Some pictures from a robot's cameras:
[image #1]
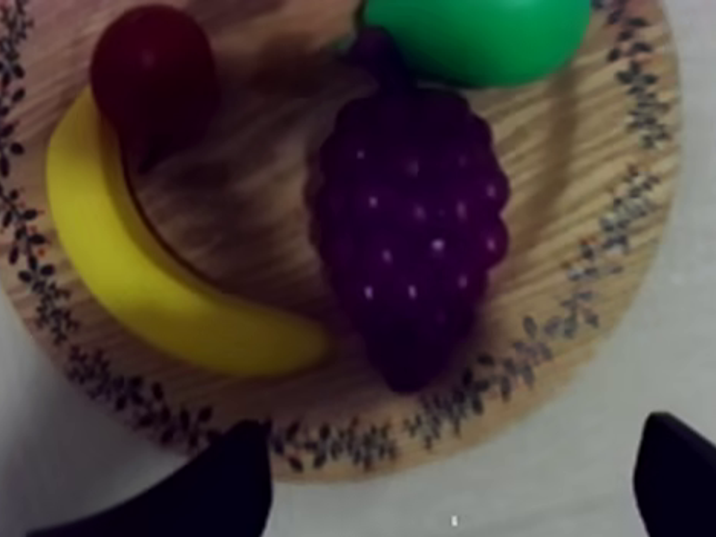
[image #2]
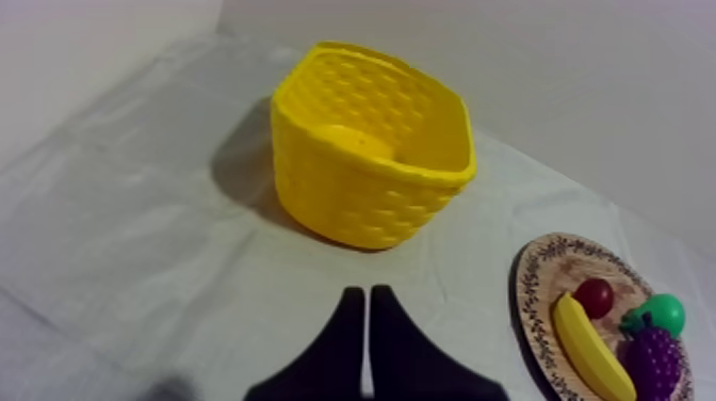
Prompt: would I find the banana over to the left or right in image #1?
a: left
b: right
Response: a

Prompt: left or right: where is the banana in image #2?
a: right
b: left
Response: a

